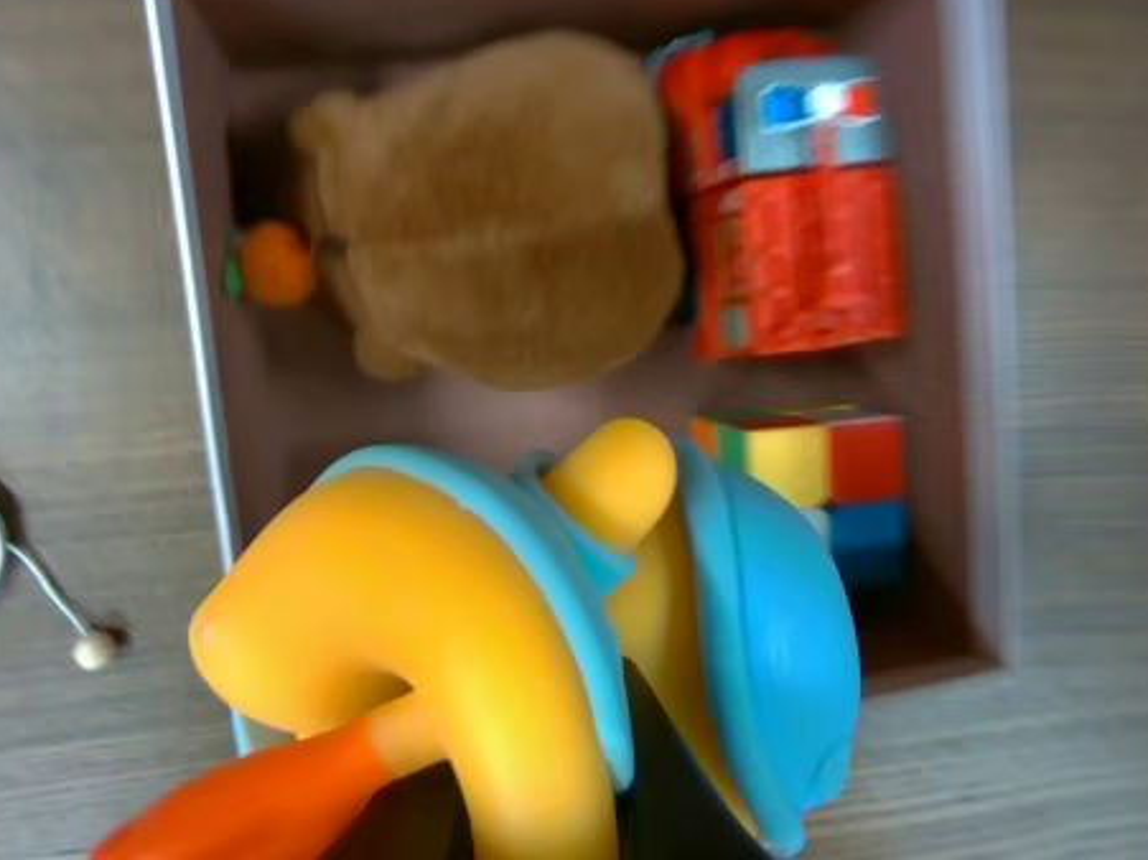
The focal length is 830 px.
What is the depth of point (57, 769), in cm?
26.2
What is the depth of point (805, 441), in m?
0.241
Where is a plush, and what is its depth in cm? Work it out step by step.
Pixel: (484, 174)
Edge pixels: (323, 275), (666, 172)
Apparent size = sqrt((666 - 323)^2 + (275 - 172)^2) = 358 px
True size: about 9.0 cm
Depth = focal length * true size / apparent size = 830 * 9.0 / 358 = 20.9 cm
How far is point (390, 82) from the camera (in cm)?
25.6
